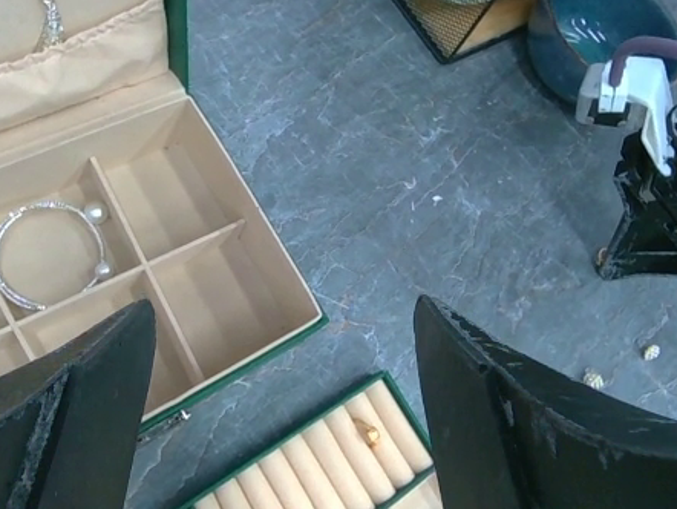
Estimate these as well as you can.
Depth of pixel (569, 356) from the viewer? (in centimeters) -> 47.4 centimetres.
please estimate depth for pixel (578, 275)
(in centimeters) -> 50.5 centimetres.
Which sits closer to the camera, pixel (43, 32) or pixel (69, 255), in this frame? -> Pixel (43, 32).
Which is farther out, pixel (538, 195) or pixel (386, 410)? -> Pixel (538, 195).
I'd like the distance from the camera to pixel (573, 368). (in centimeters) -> 47.2 centimetres.
